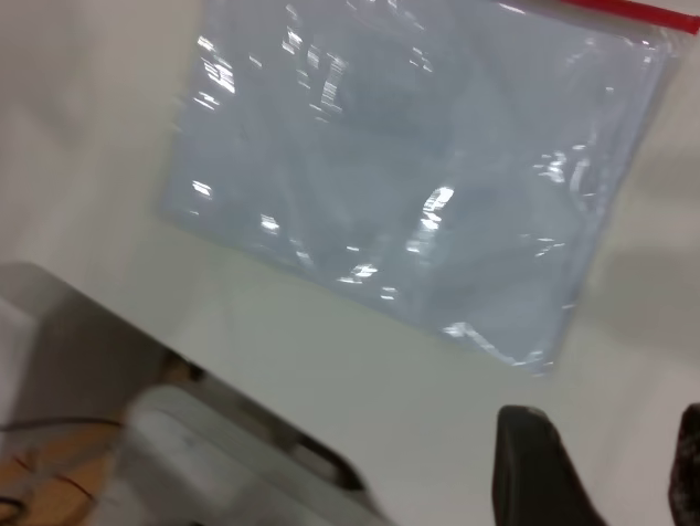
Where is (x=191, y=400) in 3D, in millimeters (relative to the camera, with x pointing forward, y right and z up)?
(889, -210, -182)

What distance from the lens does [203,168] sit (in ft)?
1.691

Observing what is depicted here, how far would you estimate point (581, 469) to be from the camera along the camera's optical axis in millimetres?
443

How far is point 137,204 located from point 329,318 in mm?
185

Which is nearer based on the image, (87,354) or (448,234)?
(448,234)

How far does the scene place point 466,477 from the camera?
1.555 ft

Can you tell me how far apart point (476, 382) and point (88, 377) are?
2.747ft

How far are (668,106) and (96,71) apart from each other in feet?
1.364

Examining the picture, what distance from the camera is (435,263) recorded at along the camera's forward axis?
1.498 ft

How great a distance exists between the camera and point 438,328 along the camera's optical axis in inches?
18.25

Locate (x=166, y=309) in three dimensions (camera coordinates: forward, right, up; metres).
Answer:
(0.542, -0.148, -0.038)

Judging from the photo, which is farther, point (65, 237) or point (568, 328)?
point (65, 237)

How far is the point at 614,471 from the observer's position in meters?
0.439

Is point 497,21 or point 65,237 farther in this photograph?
point 65,237

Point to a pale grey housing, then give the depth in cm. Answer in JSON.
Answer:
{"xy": [216, 452], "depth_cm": 84.8}

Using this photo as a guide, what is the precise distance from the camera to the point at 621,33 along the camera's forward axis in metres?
0.396

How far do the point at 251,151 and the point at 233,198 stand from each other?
0.038m

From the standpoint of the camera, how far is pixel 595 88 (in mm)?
404
